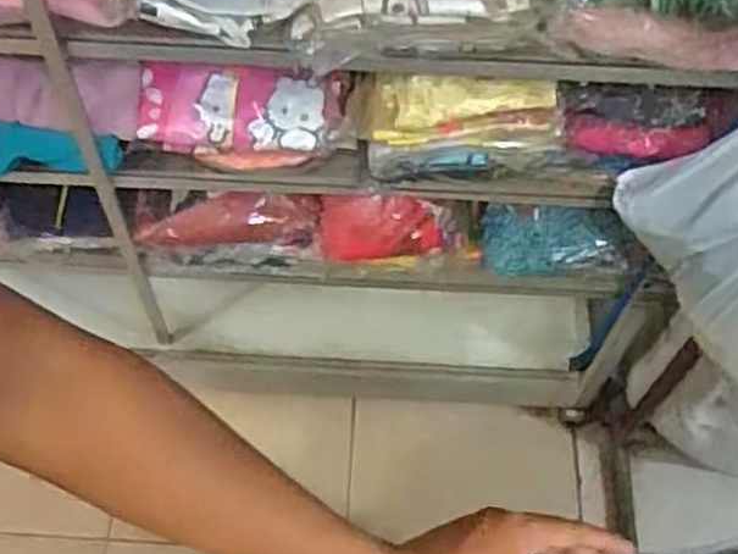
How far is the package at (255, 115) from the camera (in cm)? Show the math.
Opposite edges: (138, 107), (343, 125)
Physical size ~ 24.5 cm
Apparent size = sqrt((343 - 138)**2 + (125 - 107)**2) = 206 px
Focal length ~ 870 px
Depth = focal length * physical size / apparent size = 870 * 24.5 / 206 = 103.5 cm
